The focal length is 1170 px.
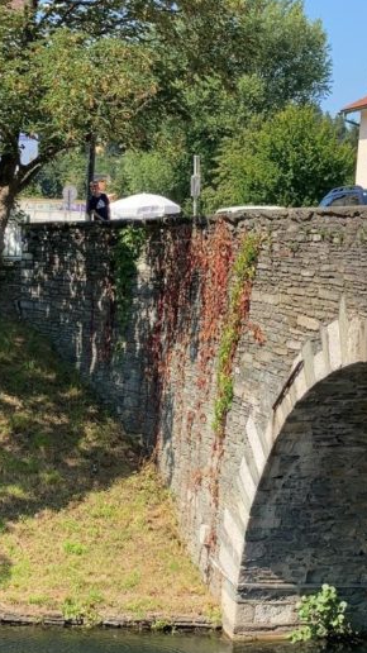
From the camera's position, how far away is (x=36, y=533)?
17.8 m

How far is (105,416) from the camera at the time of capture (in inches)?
847

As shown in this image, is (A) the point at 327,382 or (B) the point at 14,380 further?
(B) the point at 14,380

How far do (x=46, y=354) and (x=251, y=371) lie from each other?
8.88 meters

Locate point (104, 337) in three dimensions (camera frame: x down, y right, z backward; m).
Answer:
(0.21, -1.49, -22.02)

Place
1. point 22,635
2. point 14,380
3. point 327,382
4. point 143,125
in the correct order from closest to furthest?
1. point 327,382
2. point 22,635
3. point 143,125
4. point 14,380

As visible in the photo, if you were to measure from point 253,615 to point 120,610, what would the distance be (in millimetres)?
1910

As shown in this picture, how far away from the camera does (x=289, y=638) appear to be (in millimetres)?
15563

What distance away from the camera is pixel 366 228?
11.8m

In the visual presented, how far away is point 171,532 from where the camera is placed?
1812 cm

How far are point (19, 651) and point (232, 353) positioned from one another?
191 inches

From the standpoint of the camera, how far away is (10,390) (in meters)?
21.8

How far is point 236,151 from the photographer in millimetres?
44638

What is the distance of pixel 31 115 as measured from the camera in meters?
17.8

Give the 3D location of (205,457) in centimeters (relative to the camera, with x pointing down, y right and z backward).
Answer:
(192, 33, -1705)

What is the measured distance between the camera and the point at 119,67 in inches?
672

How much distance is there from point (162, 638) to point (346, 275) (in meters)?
6.15

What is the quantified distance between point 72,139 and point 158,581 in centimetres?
680

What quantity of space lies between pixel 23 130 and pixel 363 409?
7283mm

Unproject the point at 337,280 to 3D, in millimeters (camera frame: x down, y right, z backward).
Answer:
(-484, 1630, -12473)

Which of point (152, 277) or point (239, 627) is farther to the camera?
point (152, 277)

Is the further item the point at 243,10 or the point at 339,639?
the point at 243,10

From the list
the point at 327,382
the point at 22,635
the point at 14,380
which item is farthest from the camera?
the point at 14,380
